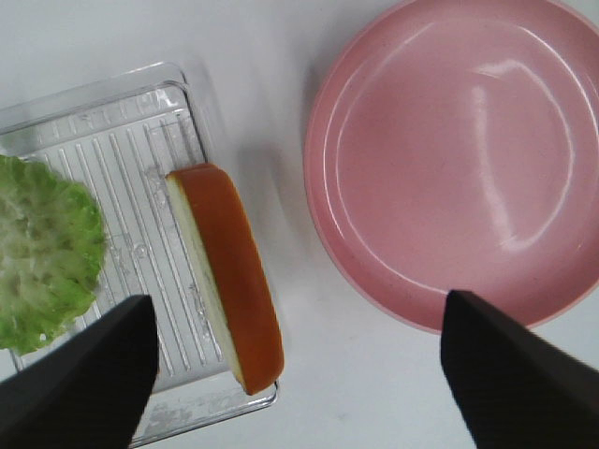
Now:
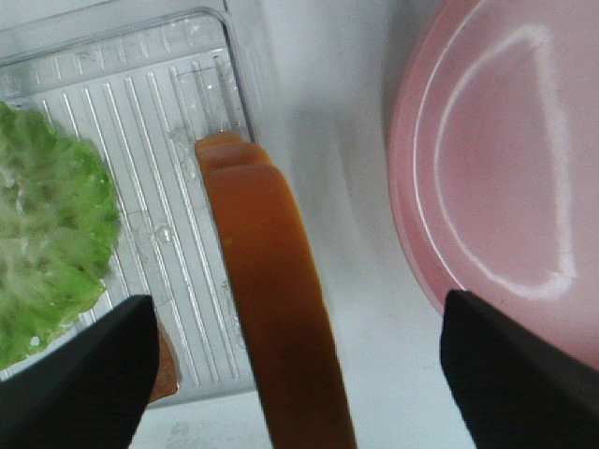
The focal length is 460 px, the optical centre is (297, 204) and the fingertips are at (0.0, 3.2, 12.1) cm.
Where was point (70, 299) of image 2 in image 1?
[68, 306]
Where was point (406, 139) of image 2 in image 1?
[317, 159]
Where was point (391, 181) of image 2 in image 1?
[308, 193]
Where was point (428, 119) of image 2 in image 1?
[331, 146]
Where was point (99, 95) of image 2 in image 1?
[89, 148]
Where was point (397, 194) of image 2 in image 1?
[313, 201]
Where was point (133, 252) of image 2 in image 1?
[117, 267]
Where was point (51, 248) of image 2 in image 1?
[53, 265]
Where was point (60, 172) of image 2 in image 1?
[59, 207]
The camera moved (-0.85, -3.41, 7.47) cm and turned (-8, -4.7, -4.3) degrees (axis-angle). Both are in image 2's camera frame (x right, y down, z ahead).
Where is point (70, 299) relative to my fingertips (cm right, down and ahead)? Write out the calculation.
Match in image 1: (68, 306)
Lens distortion: small
Corrected for the turn = (68, 306) rotated by (8, 4.7, 4.3) degrees = (113, 223)
Disparity in y = 223 - 299 = -76 px
Pixels from centre = 223 - 204 = 19 px
Depth = (focal length × move down - pixels from centre × move ahead) / disparity = (460 × (-3.41) - 19 × 7.47) / (-76) = (-1568.6 - 141.93) / (-76) = -1710.53 / (-76) = 22.5 cm
Right of the camera = (x - centre x) × depth / focal length = (70 - 297) × 22.5 / 460 = -11.1 cm
Down from the camera = (y - centre y) × depth / focal length = (299 - 204) × 22.5 / 460 = 4.6 cm
Offset = (right, down, depth) - fingertips = (-11.1, 4.6, 22.5) - (0.0, 3.2, 12.1) = (-11.1, 1.4, 10.4) cm
Between the fingers? no
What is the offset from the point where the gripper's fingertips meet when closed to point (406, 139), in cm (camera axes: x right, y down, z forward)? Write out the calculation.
Match in image 1: (317, 159)
Lens distortion: small
Corrected for the turn = (317, 159) rotated by (8, 4.7, 4.3) degrees = (362, 95)
Disparity in x = 362 - 406 = -44 px
Pixels from centre = 362 - 297 = 65 px
Depth = (focal length × move right - pixels from centre × move ahead) / disparity = (460 × (-0.85) - 65 × 7.47) / (-44) = (-391 - 485.55) / (-44) = -876.55 / (-44) = 19.9 cm
Right of the camera = (x - centre x) × depth / focal length = (406 - 297) × 19.9 / 460 = 4.7 cm
Down from the camera = (y - centre y) × depth / focal length = (139 - 204) × 19.9 / 460 = -2.8 cm
Offset = (right, down, depth) - fingertips = (4.7, -2.8, 19.9) - (0.0, 3.2, 12.1) = (4.7, -6.0, 7.8) cm
Between the fingers? no
